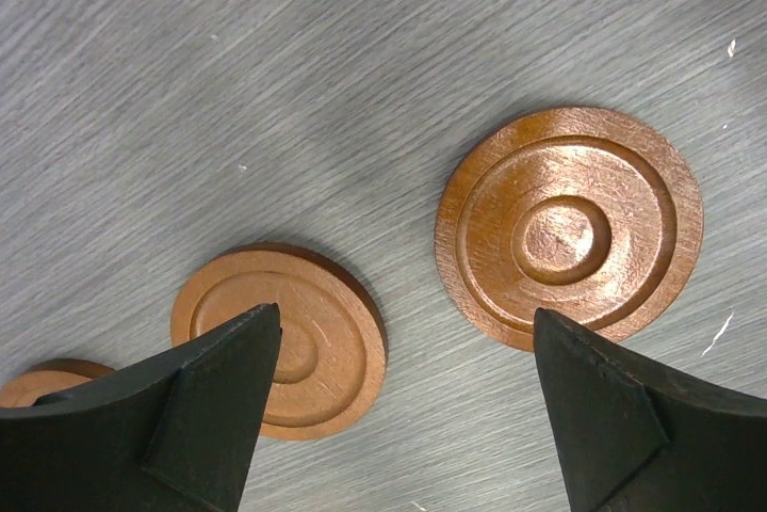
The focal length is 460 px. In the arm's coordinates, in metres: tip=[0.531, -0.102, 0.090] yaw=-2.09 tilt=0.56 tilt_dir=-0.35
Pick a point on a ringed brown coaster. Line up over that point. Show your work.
Ringed brown coaster: at (568, 223)
Going straight down, the gripper lands at: (422, 252)
Offset right in the image: about 0.063 m
Offset up in the image: about 0.017 m
Image right, in the arm's axes = (cos(yaw), sin(yaw)) = (cos(-2.09), sin(-2.09)) = (-0.496, -0.868)
Image up, in the arm's axes = (-sin(yaw), cos(yaw)) = (0.868, -0.496)
Move = offset right * image right + offset up * image up = 0.063 * (-0.496, -0.868) + 0.017 * (0.868, -0.496) = (-0.016, -0.063) m
New position = tip + move = (0.531, -0.102) + (-0.016, -0.063) = (0.515, -0.165) m
Distance to move = sqrt((-0.016)^2 + (-0.063)^2) = 0.065 m
Lined up before the move (within 0.02 m)? 0.065 >= 0.02, so no
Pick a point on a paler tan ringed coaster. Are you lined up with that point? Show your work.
Paler tan ringed coaster: at (329, 368)
Going straight down, the gripper lands at: (422, 252)
Offset right in the image: about -0.047 m
Offset up in the image: about -0.061 m
Image right, in the arm's axes = (cos(yaw), sin(yaw)) = (cos(-2.09), sin(-2.09)) = (-0.496, -0.868)
Image up, in the arm's axes = (-sin(yaw), cos(yaw)) = (0.868, -0.496)
Move = offset right * image right + offset up * image up = -0.047 * (-0.496, -0.868) + (-0.061) * (0.868, -0.496) = (-0.030, 0.071) m
New position = tip + move = (0.531, -0.102) + (-0.030, 0.071) = (0.501, -0.031) m
Distance to move = sqrt((-0.030)^2 + 0.071^2) = 0.077 m
Lined up (within 0.02 m)? 0.077 >= 0.02, so no
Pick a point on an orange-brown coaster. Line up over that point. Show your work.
Orange-brown coaster: at (60, 373)
Going straight down, the gripper lands at: (422, 252)
Offset right in the image: about -0.197 m
Offset up in the image: about -0.073 m
Image right, in the arm's axes = (cos(yaw), sin(yaw)) = (cos(-2.09), sin(-2.09)) = (-0.496, -0.868)
Image up, in the arm's axes = (-sin(yaw), cos(yaw)) = (0.868, -0.496)
Move = offset right * image right + offset up * image up = -0.197 * (-0.496, -0.868) + (-0.073) * (0.868, -0.496) = (0.034, 0.207) m
New position = tip + move = (0.531, -0.102) + (0.034, 0.207) = (0.565, 0.105) m
Distance to move = sqrt(0.034^2 + 0.207^2) = 0.210 m
Lined up before the move (within 0.02 m)? 0.210 >= 0.02, so no
